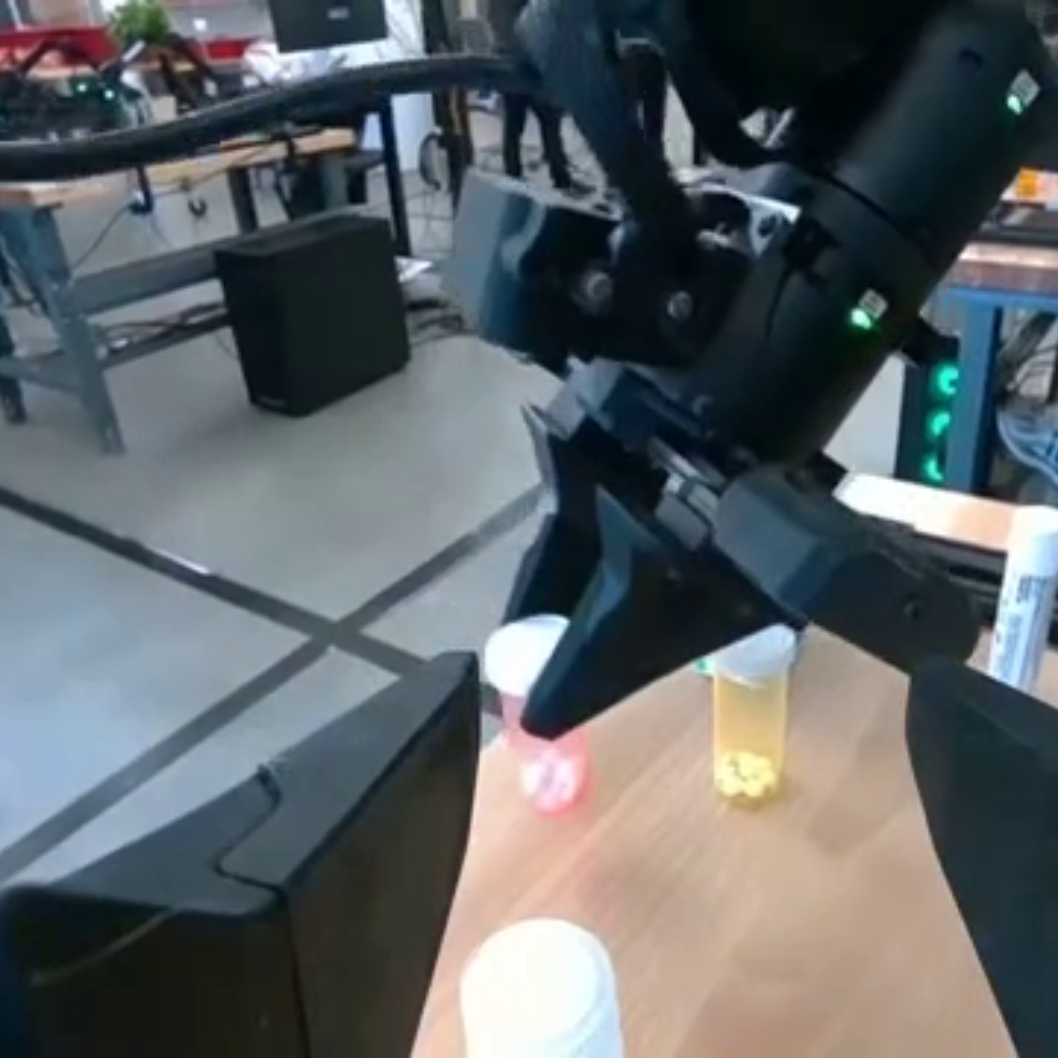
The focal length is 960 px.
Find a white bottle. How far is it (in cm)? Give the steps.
Position in the image: (539, 1000)
Edges: (462, 988), (615, 988)
Span in pixels = 615 - 462 = 153 px
True span ≈ 3.1 cm
Distance from the camera = focal length * true span / span in pixels = 960 * 3.1 / 153 = 19.5 cm
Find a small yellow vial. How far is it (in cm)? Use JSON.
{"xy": [753, 662], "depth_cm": 29.2}
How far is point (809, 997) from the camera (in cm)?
25.5
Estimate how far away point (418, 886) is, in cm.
8.1
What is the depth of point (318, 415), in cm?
339.2
